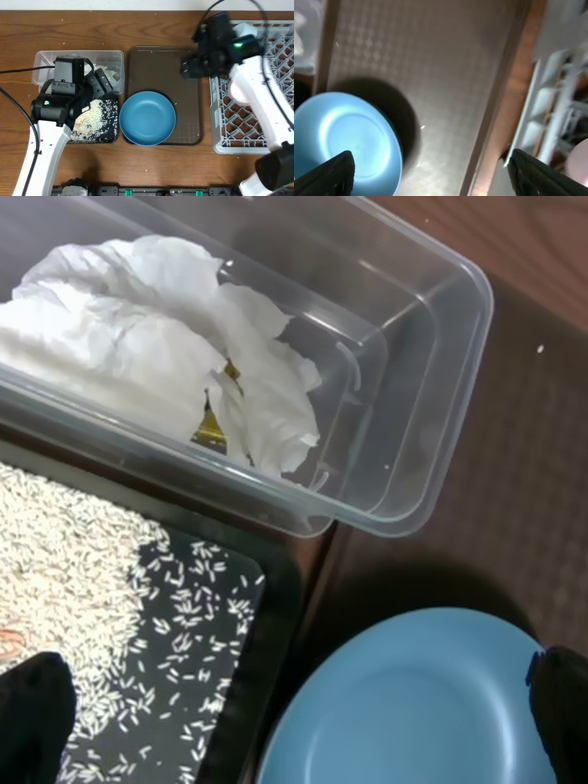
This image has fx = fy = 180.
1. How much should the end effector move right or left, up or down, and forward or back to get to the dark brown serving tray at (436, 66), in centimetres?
right by 1.0, up by 0.1, forward by 20.5
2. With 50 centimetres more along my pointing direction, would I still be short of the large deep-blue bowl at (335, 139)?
no
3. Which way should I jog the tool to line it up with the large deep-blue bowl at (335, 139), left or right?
left
